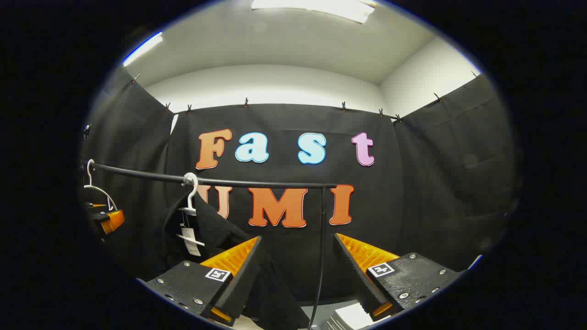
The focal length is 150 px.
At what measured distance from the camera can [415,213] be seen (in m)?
0.85

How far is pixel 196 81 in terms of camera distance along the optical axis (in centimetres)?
120.9

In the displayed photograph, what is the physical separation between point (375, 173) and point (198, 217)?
3.777 feet

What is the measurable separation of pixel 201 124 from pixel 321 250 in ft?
4.28

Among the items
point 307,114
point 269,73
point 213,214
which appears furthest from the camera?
point 269,73

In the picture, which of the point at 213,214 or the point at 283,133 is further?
the point at 283,133

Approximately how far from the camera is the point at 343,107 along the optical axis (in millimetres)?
1157

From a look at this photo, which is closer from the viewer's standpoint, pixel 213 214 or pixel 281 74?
pixel 213 214

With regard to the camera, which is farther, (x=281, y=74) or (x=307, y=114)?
(x=281, y=74)

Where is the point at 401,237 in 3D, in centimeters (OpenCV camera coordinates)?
(93.4, 69.4, 89.4)

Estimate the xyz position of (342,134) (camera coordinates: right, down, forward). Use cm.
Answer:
(37.1, -30.3, 107.6)

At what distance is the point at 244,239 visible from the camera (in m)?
0.25

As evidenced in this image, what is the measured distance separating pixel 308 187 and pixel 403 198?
41.73 inches

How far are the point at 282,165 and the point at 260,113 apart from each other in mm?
521

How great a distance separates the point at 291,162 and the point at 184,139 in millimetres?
956

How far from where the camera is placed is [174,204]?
0.891ft

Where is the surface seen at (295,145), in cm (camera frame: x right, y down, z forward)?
(0.4, -18.6, 102.1)

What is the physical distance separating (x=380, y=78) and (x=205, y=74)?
2.76 metres

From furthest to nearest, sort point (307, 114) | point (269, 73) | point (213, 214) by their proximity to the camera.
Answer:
point (269, 73), point (307, 114), point (213, 214)

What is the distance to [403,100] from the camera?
148.9 cm

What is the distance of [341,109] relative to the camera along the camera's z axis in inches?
45.12

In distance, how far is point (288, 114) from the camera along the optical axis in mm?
1086

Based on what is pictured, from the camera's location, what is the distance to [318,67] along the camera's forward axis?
1.71 m
